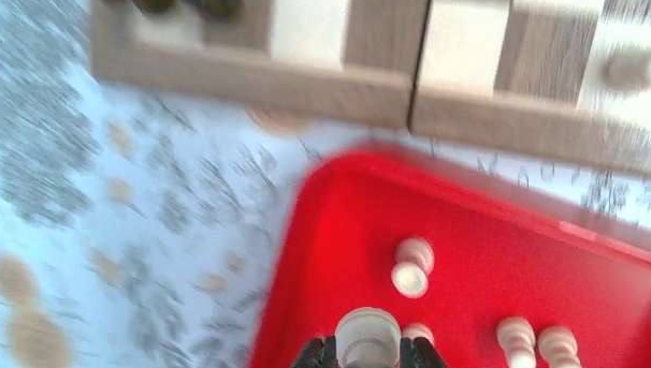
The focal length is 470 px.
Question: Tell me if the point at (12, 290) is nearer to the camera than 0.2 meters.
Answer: No

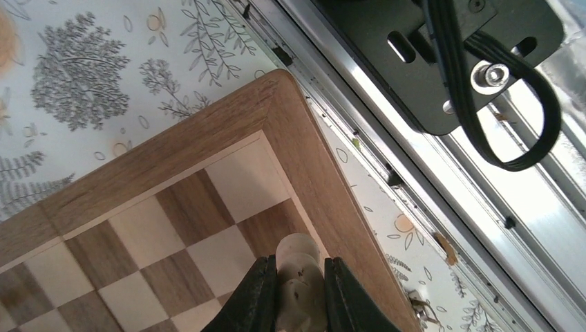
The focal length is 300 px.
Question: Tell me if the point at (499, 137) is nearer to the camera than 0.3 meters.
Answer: Yes

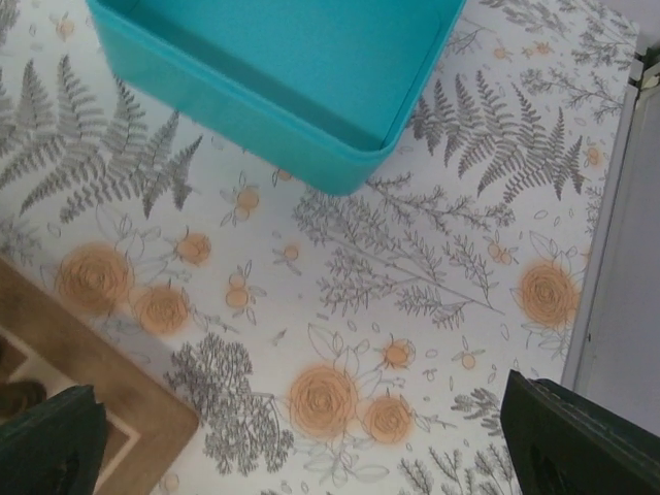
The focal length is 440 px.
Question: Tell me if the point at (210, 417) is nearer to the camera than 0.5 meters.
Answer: Yes

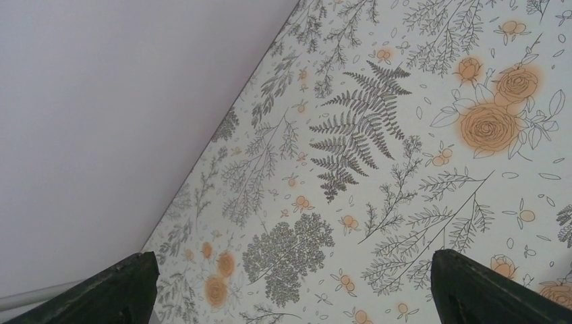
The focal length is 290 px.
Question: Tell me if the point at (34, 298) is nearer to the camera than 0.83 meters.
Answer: Yes

